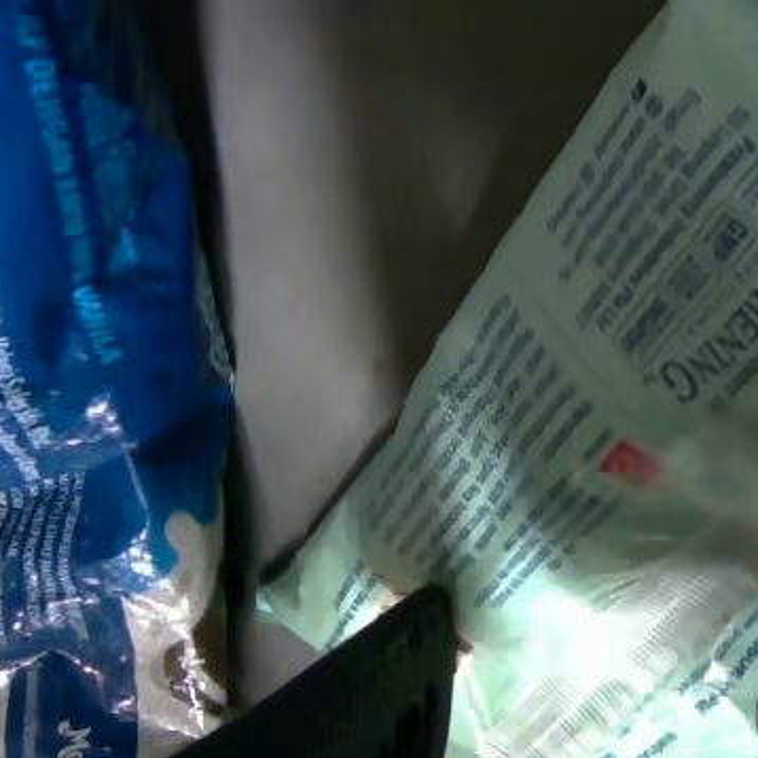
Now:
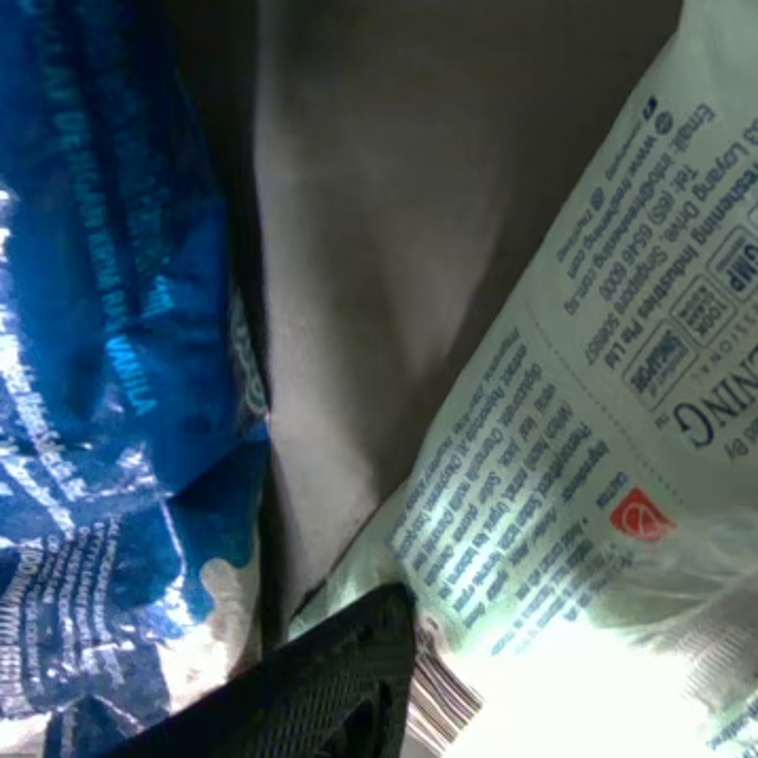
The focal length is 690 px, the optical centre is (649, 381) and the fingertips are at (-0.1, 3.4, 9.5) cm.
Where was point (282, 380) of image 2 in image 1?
[246, 342]
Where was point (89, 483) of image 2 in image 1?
[56, 432]
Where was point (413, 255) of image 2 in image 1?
[376, 220]
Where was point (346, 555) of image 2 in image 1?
[322, 520]
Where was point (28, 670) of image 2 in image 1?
out of view
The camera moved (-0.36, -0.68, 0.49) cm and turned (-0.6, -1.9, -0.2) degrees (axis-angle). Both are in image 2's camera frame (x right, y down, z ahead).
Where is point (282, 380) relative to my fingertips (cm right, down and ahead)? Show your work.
Match in image 1: (246, 342)
Lens distortion: small
Corrected for the turn = (246, 342) rotated by (0.6, 1.9, 0.2) degrees = (276, 334)
Disparity in y = 334 − 380 = -46 px
Pixels from centre = 334 − 381 = -47 px
Depth = (focal length × move down − pixels from centre × move ahead) ÷ disparity = (690 × (-0.68) − (-47) × 0.49) ÷ (-46) = (-469.2 − (-23.03)) ÷ (-46) = -446.17 ÷ (-46) = 9.7 cm
Right of the camera = (x − centre x) × depth ÷ focal length = (282 − 649) × 9.7 ÷ 690 = -5.2 cm
Down from the camera = (y − centre y) × depth ÷ focal length = (380 − 381) × 9.7 ÷ 690 = 0.0 cm
Offset = (right, down, depth) − fingertips = (-5.2, 0.0, 9.7) − (-0.1, 3.4, 9.5) = (-5.1, -3.4, 0.2) cm
Is that point where the fingertips would close? no
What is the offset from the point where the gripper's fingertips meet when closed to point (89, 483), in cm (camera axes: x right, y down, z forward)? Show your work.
Match in image 1: (56, 432)
Lens distortion: small
Corrected for the turn = (56, 432) rotated by (0.6, 1.9, 0.2) degrees = (95, 421)
Disparity in y = 421 − 483 = -62 px
Pixels from centre = 421 − 381 = 40 px
Depth = (focal length × move down − pixels from centre × move ahead) ÷ disparity = (690 × (-0.68) − 40 × 0.49) ÷ (-62) = (-469.2 − 19.6) ÷ (-62) = -488.8 ÷ (-62) = 7.9 cm
Right of the camera = (x − centre x) × depth ÷ focal length = (89 − 649) × 7.9 ÷ 690 = -6.4 cm
Down from the camera = (y − centre y) × depth ÷ focal length = (483 − 381) × 7.9 ÷ 690 = 1.2 cm
Offset = (right, down, depth) − fingertips = (-6.4, 1.2, 7.9) − (-0.1, 3.4, 9.5) = (-6.3, -2.2, -1.6) cm
Is that point where the fingertips would close? no
